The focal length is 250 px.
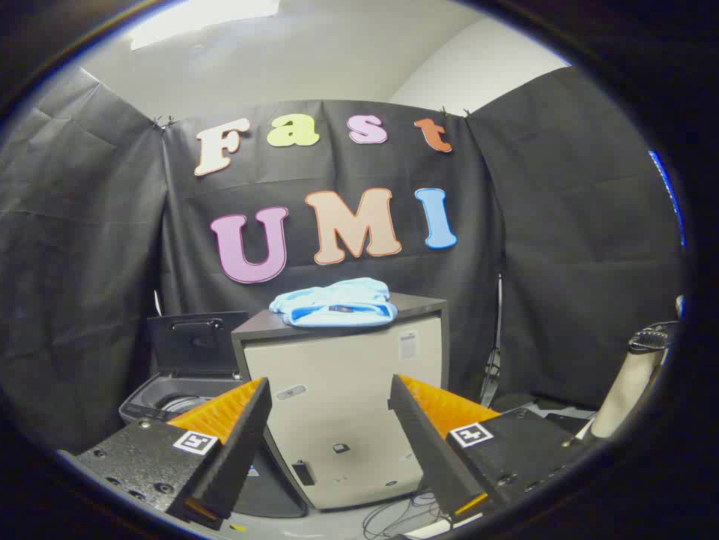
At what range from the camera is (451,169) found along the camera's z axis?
1016 mm

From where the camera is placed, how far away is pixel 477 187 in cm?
103.2

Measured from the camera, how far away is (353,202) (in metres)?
0.887

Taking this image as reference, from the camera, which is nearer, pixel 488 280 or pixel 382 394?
pixel 382 394

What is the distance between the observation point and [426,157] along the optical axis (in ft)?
3.232

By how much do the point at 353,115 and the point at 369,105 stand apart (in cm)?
13.7

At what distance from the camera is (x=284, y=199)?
83.1 cm

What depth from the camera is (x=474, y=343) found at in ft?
3.333

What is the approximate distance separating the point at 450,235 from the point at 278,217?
690 millimetres

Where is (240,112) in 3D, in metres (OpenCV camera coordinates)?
(-0.509, -0.837, 0.791)

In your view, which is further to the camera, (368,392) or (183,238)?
(183,238)

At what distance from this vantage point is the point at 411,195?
3.114 ft

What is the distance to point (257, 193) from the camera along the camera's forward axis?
31.94 inches

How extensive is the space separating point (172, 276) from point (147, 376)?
0.449 metres

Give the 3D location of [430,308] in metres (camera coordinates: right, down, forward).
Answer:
(0.122, 0.074, 0.402)

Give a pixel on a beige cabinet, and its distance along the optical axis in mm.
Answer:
(356,405), 358 mm

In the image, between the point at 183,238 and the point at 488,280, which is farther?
the point at 488,280

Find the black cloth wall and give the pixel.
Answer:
(72,300)

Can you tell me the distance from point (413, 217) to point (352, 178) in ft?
0.967
